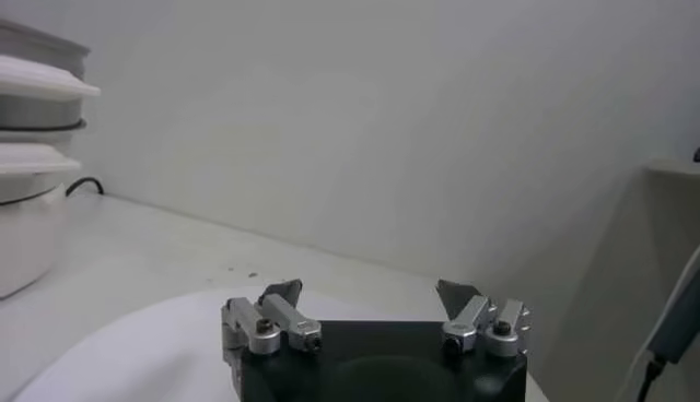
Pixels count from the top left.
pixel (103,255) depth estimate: 41.6 cm
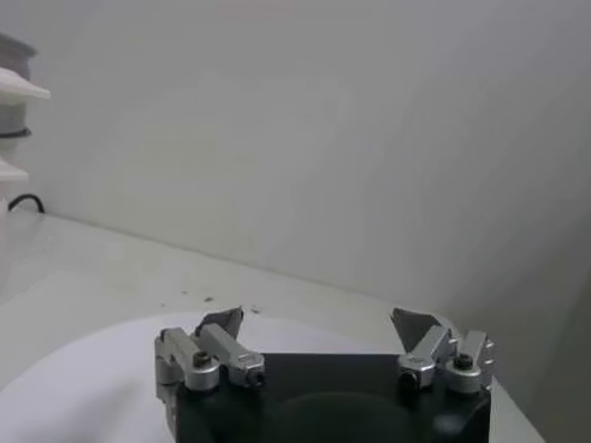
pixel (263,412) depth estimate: 13.0 cm
